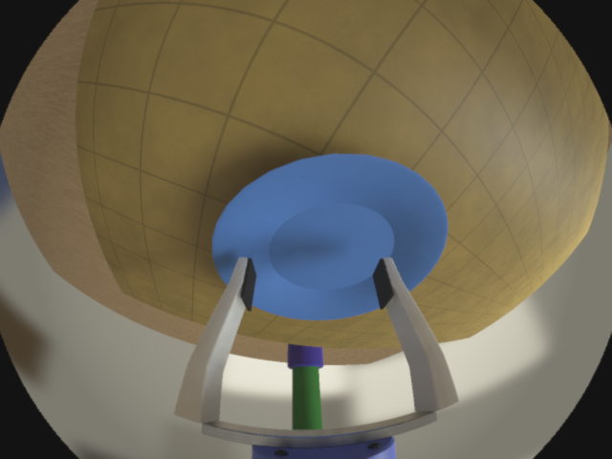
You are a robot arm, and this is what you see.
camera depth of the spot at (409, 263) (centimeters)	14.7
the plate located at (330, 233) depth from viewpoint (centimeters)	13.3
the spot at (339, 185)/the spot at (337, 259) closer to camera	spot at (339, 185)
